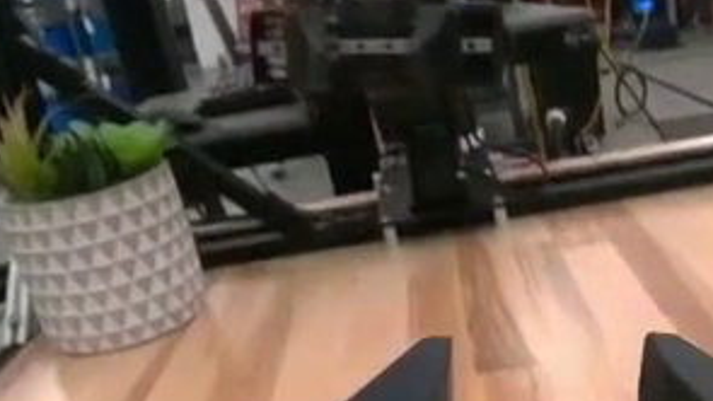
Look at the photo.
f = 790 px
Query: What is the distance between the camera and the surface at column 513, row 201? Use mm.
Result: That's 743 millimetres.
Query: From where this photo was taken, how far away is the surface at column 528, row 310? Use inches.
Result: The depth is 21.3 inches.
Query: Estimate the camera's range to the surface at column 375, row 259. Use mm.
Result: It's about 713 millimetres away.
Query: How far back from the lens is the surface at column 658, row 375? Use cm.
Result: Its depth is about 9.2 centimetres.
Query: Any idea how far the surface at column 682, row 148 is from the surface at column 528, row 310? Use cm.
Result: ~31.5 centimetres
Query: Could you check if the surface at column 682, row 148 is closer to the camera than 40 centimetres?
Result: No
